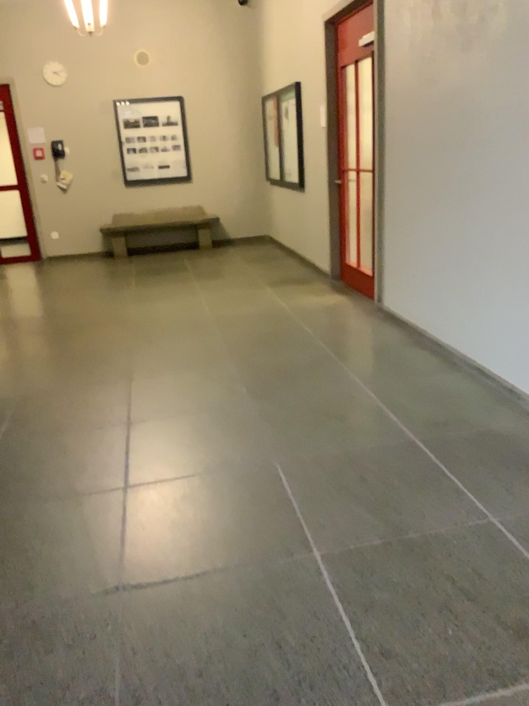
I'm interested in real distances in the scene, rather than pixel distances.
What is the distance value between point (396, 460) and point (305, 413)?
2.16ft

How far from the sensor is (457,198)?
3.52 metres

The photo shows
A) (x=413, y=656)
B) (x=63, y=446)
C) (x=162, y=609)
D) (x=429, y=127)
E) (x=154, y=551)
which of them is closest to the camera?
(x=413, y=656)

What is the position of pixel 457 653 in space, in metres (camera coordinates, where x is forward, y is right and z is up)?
(1.67, 0.55, -0.87)

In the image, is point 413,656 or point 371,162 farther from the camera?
point 371,162

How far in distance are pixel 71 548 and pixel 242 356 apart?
209 centimetres

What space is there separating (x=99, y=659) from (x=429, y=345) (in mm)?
2991

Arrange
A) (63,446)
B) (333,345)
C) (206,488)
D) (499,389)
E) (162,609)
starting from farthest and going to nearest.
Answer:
(333,345) → (499,389) → (63,446) → (206,488) → (162,609)

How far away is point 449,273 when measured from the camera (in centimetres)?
375

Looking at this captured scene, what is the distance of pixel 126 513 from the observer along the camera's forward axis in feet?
8.01

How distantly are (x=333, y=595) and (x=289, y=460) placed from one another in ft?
2.91

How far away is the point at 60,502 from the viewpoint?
2.56m

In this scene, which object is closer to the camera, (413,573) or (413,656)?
(413,656)

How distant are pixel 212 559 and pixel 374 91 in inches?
149

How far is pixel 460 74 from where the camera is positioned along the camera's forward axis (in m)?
3.34

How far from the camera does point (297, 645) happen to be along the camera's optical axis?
5.71 feet

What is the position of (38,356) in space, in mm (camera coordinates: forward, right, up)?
(4430, -1681, -79)

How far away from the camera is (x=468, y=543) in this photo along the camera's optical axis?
2.11 metres

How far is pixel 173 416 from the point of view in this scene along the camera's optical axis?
10.7 feet

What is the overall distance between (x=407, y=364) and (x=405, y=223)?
114 cm

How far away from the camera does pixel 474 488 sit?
2428mm

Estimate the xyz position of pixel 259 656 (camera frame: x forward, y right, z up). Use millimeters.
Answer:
(1714, -12, -900)

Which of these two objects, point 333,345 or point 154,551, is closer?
point 154,551
